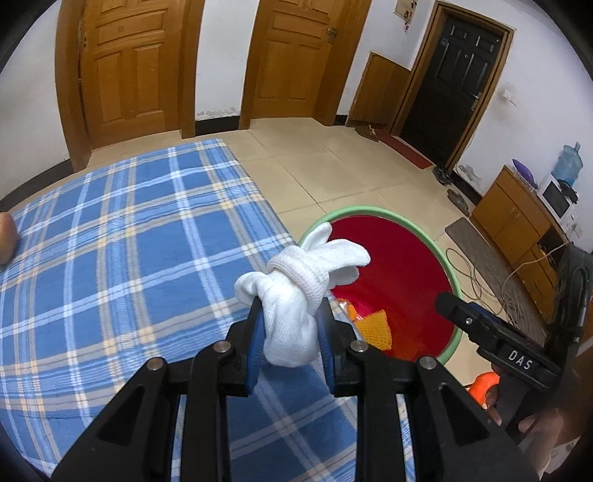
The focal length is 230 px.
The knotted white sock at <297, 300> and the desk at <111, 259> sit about 19 cm from each other.
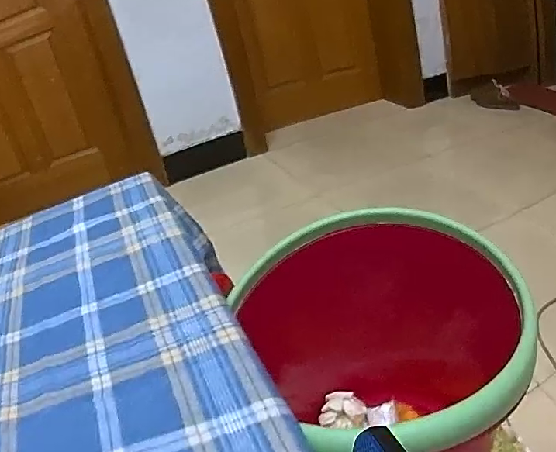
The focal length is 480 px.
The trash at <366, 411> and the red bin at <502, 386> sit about 27 cm from each other.
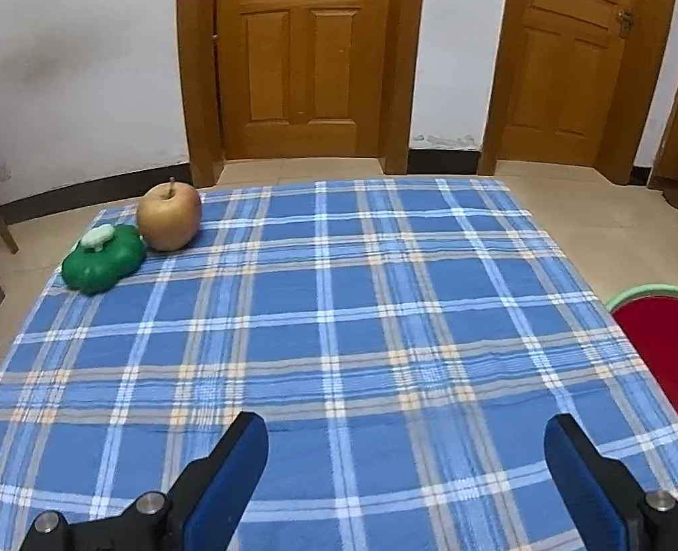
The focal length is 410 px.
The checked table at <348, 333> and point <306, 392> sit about 6 cm from each other.
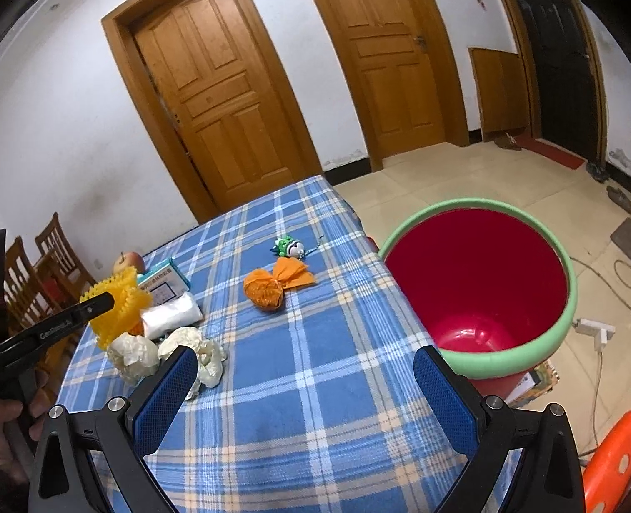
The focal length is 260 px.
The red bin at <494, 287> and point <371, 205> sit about 116 cm from each other.
